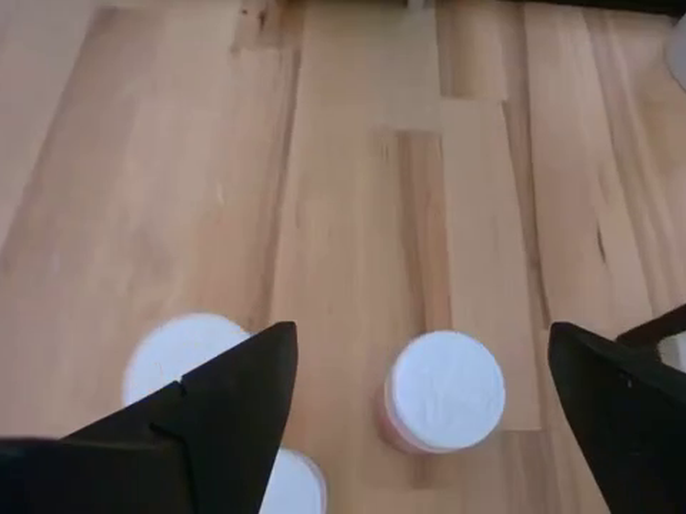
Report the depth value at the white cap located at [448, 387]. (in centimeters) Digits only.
15.0

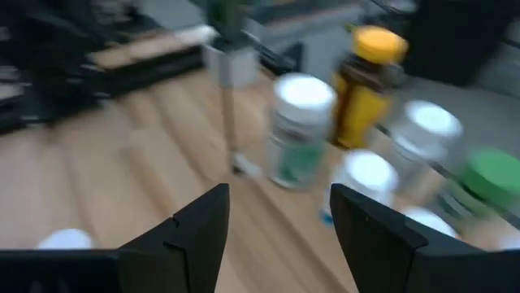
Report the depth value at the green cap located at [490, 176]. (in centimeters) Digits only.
20.3

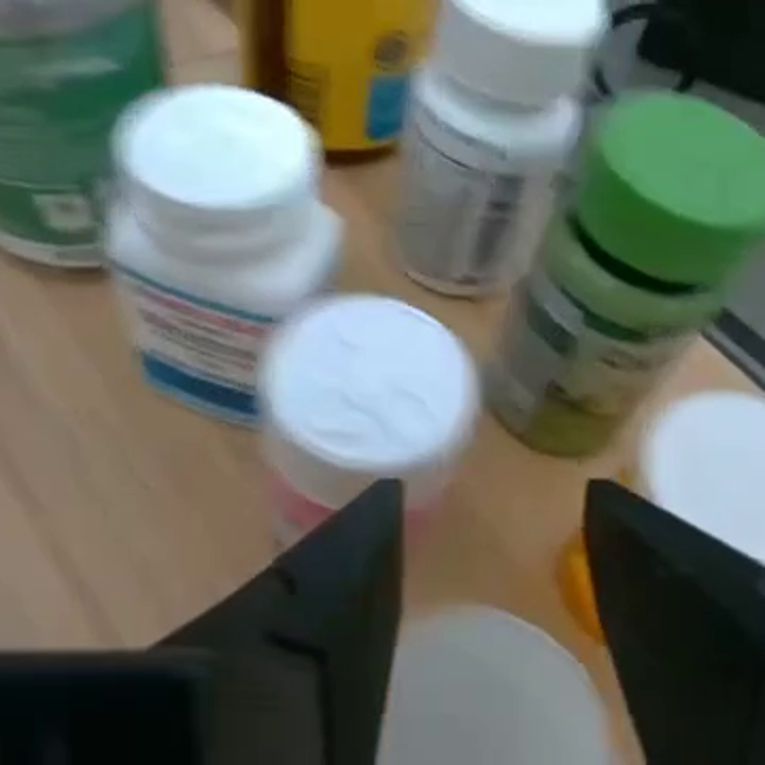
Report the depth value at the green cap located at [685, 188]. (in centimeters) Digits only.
14.0

